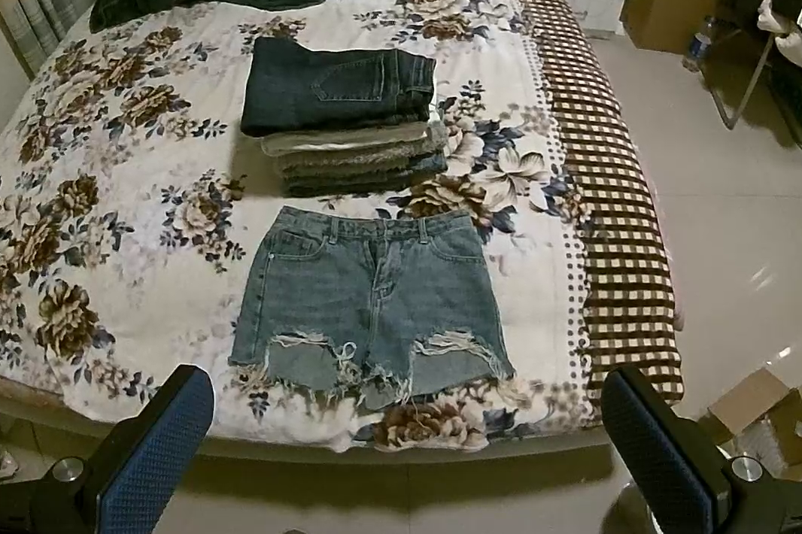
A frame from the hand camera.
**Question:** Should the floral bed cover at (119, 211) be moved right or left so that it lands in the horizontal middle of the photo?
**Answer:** right

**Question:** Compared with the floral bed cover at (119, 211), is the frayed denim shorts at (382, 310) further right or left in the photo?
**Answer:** right

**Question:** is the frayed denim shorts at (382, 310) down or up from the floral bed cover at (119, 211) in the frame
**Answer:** down

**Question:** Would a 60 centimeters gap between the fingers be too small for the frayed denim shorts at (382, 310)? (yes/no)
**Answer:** no

